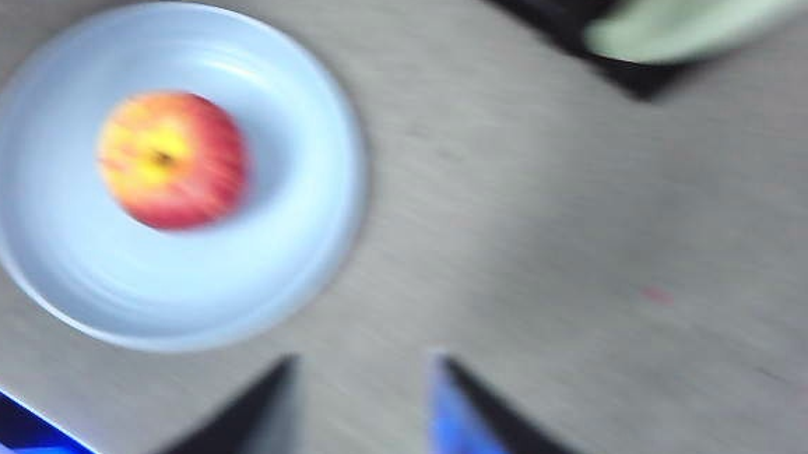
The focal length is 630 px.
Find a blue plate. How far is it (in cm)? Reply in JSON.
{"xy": [278, 236], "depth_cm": 37.4}
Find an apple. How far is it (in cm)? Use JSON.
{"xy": [172, 159], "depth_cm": 31.2}
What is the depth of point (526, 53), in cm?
41.4
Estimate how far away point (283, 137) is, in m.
0.388
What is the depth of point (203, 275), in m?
0.366
